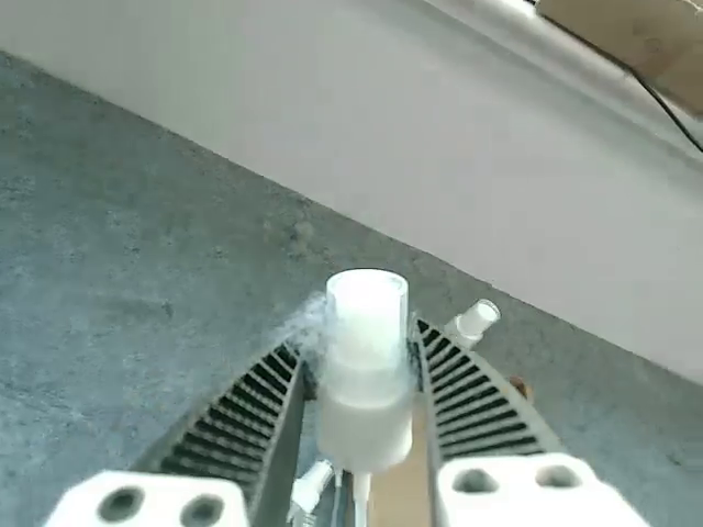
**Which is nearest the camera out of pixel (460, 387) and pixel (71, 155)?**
Of pixel (460, 387) and pixel (71, 155), the camera is closer to pixel (460, 387).

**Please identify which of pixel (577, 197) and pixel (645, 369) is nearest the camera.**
For pixel (577, 197) versus pixel (645, 369), closer to the camera is pixel (577, 197).

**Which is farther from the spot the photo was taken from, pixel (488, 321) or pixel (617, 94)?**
Between pixel (488, 321) and pixel (617, 94), the greater distance from the camera belongs to pixel (617, 94).

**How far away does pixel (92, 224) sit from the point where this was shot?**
Pixel (92, 224) lies at roughly 42.2 cm from the camera.

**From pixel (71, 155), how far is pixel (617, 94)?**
The 3D distance between pixel (71, 155) and pixel (617, 94) comes to 47.3 cm.

